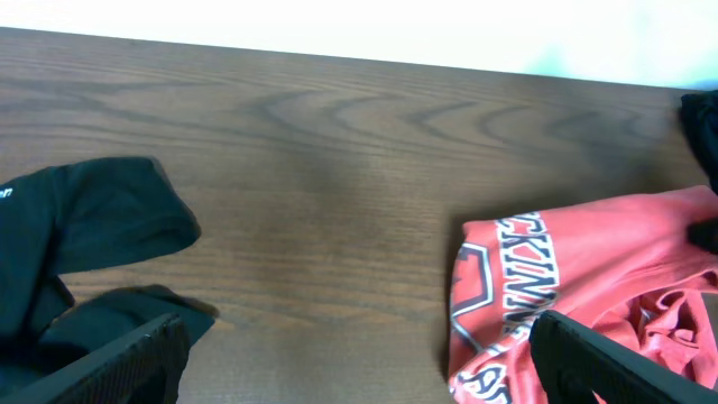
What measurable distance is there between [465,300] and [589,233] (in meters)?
0.125

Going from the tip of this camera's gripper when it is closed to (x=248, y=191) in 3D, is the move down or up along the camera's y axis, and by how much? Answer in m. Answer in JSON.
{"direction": "up", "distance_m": 0.046}

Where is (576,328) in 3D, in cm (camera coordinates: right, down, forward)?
(4.7, 2.8, 8.0)

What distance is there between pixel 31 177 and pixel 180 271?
5.82 inches

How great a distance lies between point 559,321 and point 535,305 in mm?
261

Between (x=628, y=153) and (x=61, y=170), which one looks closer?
(x=61, y=170)

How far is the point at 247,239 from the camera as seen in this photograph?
0.368 metres

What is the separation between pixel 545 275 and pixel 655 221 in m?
0.106

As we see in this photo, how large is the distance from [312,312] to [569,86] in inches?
20.02

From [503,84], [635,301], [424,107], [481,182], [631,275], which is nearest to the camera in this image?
[631,275]

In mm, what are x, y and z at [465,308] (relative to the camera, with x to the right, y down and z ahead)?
(96, 99, 339)

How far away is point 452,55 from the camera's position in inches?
20.16

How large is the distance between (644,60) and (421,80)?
346 millimetres

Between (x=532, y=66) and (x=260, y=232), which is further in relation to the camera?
(x=532, y=66)

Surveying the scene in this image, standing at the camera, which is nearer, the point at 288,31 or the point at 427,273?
the point at 427,273

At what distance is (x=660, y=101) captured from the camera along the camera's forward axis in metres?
0.580

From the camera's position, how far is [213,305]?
33.5 cm

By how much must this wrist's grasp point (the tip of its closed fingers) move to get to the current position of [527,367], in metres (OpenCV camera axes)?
(0.140, 0.105, 0.208)

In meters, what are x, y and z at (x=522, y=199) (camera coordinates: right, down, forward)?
(0.198, -0.004, 0.449)

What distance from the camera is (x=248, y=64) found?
46.9cm

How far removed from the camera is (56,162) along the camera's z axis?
369mm

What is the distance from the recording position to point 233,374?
313 millimetres

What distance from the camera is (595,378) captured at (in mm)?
71

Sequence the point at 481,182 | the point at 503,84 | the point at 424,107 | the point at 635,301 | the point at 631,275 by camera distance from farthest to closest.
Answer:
1. the point at 503,84
2. the point at 424,107
3. the point at 481,182
4. the point at 635,301
5. the point at 631,275

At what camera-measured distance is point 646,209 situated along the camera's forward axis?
322mm

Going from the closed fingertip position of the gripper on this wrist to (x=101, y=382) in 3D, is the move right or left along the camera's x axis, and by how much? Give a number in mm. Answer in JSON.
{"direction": "left", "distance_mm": 46}

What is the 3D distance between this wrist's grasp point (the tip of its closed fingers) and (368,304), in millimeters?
273
